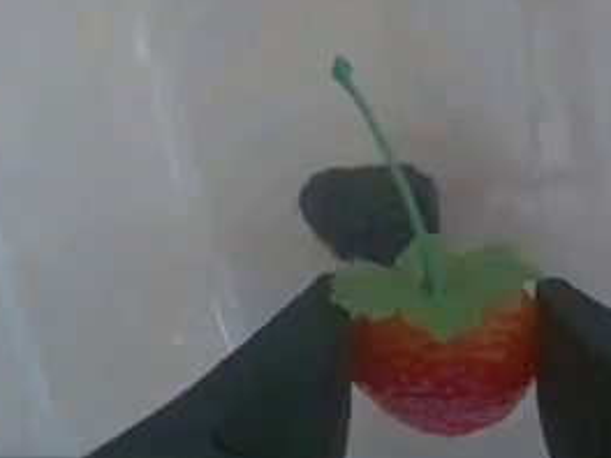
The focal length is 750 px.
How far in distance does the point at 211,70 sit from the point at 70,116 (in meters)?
0.032

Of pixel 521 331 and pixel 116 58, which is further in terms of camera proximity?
pixel 116 58

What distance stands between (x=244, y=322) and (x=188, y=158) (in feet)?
0.120

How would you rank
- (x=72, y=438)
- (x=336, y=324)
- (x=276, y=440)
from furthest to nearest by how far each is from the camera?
(x=72, y=438)
(x=336, y=324)
(x=276, y=440)

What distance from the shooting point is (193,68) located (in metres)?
0.159

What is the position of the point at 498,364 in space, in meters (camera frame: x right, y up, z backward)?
(0.024, -0.017, -0.093)

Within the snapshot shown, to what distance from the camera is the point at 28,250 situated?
6.59 inches

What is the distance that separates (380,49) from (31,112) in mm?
76

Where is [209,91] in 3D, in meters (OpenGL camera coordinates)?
(-0.020, 0.029, -0.159)

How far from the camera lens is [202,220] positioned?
0.527 feet

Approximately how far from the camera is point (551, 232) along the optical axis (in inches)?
5.90

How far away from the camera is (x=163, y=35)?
160mm

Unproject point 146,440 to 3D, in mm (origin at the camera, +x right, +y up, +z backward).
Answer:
(-13, -18, -65)

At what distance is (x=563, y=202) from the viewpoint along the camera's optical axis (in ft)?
0.489

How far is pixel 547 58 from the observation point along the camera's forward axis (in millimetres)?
149

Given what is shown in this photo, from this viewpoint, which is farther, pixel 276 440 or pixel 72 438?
pixel 72 438

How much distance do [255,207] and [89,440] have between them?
0.208 ft

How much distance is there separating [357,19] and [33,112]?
0.072m

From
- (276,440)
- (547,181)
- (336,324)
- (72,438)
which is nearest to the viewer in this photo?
(276,440)

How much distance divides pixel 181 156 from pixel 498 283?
0.278 ft

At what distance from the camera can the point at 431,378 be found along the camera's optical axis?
0.094 m

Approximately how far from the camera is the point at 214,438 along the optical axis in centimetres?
6.5

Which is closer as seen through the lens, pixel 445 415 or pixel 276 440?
pixel 276 440
